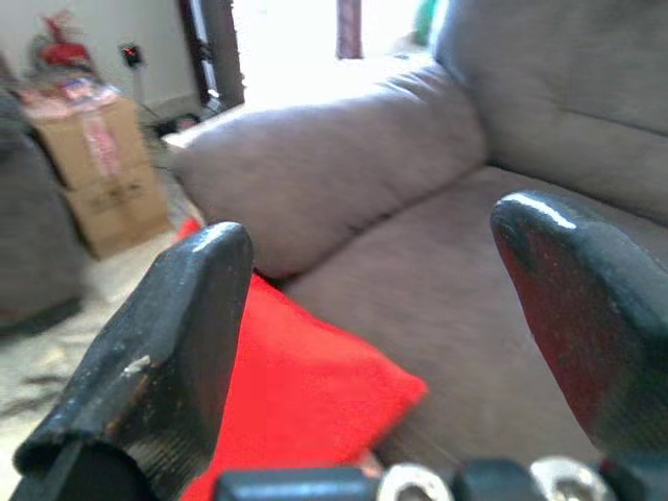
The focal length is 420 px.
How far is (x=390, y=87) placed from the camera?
770 mm

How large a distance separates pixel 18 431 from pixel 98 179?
632 millimetres

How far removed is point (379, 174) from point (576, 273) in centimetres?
58.4

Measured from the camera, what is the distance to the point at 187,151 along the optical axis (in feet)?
1.984

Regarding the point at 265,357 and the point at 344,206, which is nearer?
the point at 265,357

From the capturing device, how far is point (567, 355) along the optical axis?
7.7 cm

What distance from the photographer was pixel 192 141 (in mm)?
616

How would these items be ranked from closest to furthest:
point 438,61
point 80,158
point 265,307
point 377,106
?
point 265,307, point 377,106, point 438,61, point 80,158

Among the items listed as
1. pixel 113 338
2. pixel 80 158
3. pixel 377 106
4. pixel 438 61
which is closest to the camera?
pixel 113 338

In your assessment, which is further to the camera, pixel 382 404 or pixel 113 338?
pixel 382 404

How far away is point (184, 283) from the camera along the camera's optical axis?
0.216 ft

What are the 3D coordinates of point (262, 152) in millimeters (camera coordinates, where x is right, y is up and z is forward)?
(-96, 120, 579)

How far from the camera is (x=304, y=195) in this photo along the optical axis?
57.1 cm

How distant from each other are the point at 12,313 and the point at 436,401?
96.6 cm

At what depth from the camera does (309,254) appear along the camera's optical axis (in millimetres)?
575

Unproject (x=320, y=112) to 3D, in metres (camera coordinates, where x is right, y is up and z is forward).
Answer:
(-0.019, 0.201, 0.660)

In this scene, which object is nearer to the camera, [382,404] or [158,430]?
[158,430]

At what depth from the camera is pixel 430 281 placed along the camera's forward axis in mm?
543

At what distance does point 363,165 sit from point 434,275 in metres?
0.197

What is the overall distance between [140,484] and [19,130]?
0.982 metres

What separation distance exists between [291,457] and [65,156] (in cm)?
100.1

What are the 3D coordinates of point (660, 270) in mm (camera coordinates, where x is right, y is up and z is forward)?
(49, -5, 63)

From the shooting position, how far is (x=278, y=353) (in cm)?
45.6
